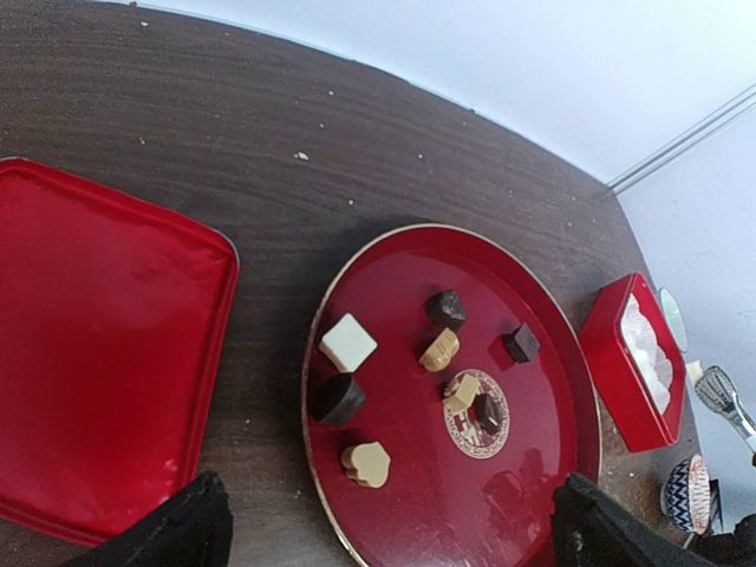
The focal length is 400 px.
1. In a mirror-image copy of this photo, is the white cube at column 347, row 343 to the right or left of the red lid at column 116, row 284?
Left
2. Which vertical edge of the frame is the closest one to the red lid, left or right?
Left
